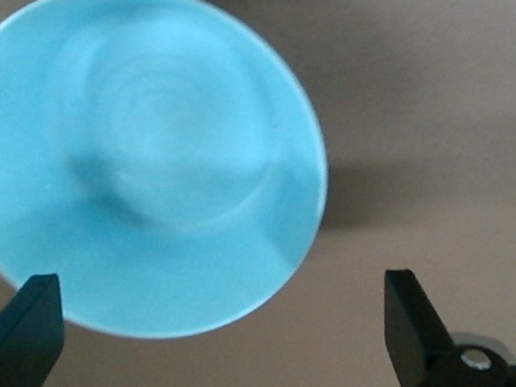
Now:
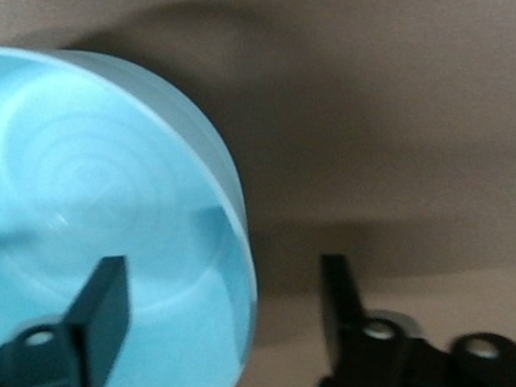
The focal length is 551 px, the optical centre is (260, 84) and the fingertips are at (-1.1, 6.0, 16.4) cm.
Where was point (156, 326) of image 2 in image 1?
[208, 238]
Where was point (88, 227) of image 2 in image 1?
[154, 153]
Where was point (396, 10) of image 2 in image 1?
out of view
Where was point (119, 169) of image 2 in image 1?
[189, 104]
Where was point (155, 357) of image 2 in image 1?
[209, 262]
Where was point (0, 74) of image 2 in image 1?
[99, 15]
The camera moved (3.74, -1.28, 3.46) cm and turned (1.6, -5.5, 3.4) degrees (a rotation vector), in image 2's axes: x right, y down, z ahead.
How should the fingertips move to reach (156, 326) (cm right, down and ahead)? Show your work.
Same point in image 1: (208, 238)
Lens distortion: small
Corrected for the turn = (208, 238) rotated by (-1.6, 5.5, -3.4) degrees = (271, 255)
Shift in x = 271 - 156 = 115 px
Pixels from centre = 271 - 260 = 11 px
Depth = (focal length * move right - pixels from centre * move ahead) / shift = (551 * 3.74 - 11 * 3.46) / 115 = (2060.74 - 38.06) / 115 = 2022.68 / 115 = 17.6 cm
Right of the camera = (x - centre x) * depth / focal length = (156 - 260) * 17.6 / 551 = -3.3 cm
Down from the camera = (y - centre y) * depth / focal length = (326 - 84) * 17.6 / 551 = 7.7 cm
From the fingertips = (right, down, depth) - fingertips = (-3.3, 7.7, 17.6) - (-1.1, 6.0, 16.4) = (-2.2, 1.7, 1.2) cm
Is that point where the fingertips would close? no
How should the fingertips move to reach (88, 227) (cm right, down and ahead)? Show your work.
Same point in image 1: (154, 153)
Lens distortion: small
Corrected for the turn = (154, 153) rotated by (-1.6, 5.5, -3.4) degrees = (212, 172)
Shift in x = 212 - 88 = 124 px
Pixels from centre = 212 - 260 = -48 px
Depth = (focal length * move right - pixels from centre * move ahead) / shift = (551 * 3.74 - (-48) * 3.46) / 124 = (2060.74 - (-166.08)) / 124 = 2226.82 / 124 = 18.0 cm
Right of the camera = (x - centre x) * depth / focal length = (88 - 260) * 18.0 / 551 = -5.6 cm
Down from the camera = (y - centre y) * depth / focal length = (227 - 84) * 18.0 / 551 = 4.7 cm
From the fingertips = (right, down, depth) - fingertips = (-5.6, 4.7, 18.0) - (-1.1, 6.0, 16.4) = (-4.5, -1.3, 1.6) cm
Is that point where the fingertips would close? no
